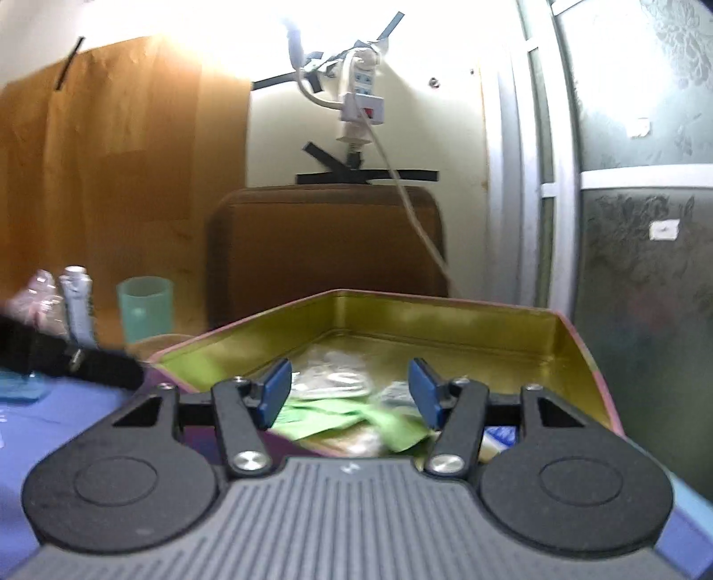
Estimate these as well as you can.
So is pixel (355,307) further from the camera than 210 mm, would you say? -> Yes.
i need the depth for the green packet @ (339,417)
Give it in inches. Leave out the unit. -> 8.3
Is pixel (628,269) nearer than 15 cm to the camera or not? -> No.
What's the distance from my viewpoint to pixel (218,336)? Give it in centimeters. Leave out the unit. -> 26.6
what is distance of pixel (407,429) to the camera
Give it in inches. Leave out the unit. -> 8.0
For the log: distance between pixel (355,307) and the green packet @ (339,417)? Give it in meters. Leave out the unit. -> 0.240
